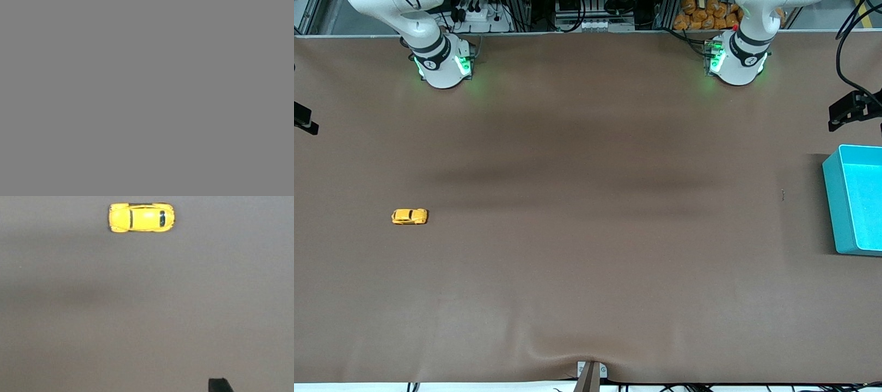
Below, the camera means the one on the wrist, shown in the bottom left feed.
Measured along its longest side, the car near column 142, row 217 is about 10.5 cm.
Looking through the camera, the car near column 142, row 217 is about 55.3 cm away.
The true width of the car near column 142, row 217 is 4.5 cm.
